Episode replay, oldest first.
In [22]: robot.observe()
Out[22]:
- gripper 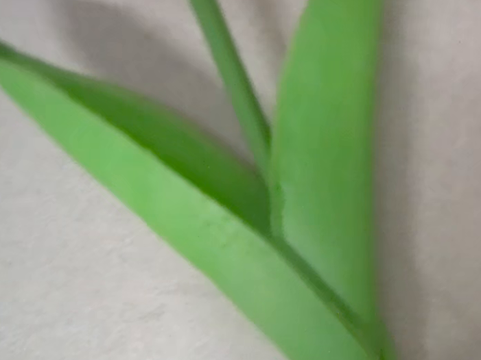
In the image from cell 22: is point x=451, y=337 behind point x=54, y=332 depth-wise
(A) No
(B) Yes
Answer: A
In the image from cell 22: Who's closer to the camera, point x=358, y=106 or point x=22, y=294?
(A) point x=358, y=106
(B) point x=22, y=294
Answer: A
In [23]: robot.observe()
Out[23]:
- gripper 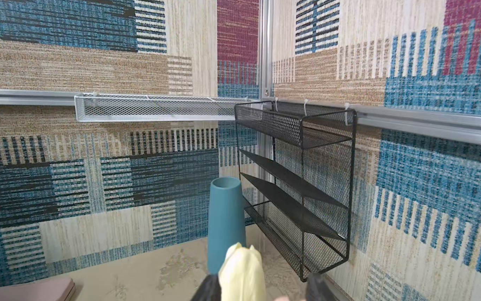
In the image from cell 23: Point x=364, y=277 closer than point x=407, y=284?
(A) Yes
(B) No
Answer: B
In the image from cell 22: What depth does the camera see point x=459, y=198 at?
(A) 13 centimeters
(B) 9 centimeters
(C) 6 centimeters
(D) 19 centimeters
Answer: B
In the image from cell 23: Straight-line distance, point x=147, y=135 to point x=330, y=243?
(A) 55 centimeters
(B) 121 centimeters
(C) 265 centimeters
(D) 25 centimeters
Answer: A
